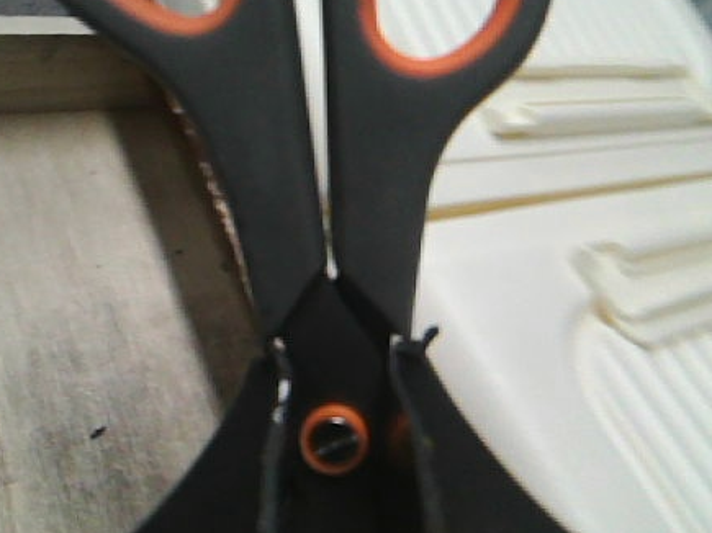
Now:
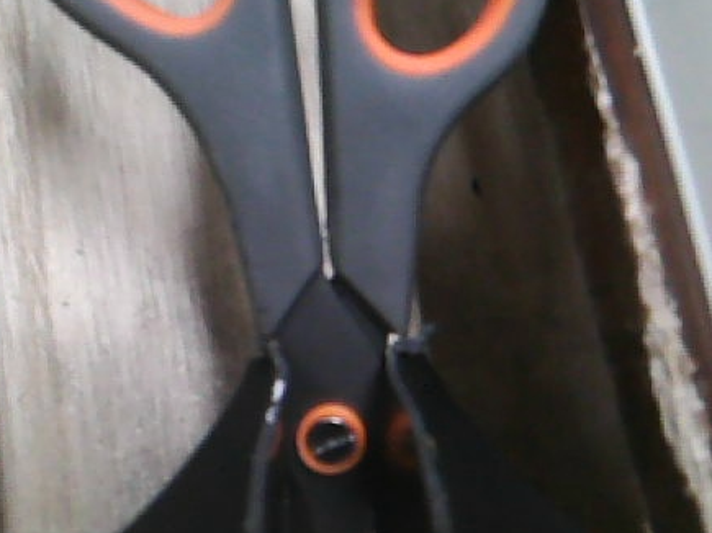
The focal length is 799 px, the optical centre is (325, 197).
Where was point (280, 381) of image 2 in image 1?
on the gripper
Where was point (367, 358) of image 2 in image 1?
moved
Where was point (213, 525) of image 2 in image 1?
on the gripper
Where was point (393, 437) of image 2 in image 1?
on the gripper
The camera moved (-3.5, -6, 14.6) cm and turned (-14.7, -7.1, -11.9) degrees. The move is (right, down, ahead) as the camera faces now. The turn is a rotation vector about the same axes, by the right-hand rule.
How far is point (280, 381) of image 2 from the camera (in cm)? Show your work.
Same point in image 1: it moves with the camera, so can't triangulate
Depth ≈ 10.2 cm
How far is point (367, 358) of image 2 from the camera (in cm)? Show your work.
Same point in image 1: it moved, so can't triangulate
Depth ≈ 10.4 cm
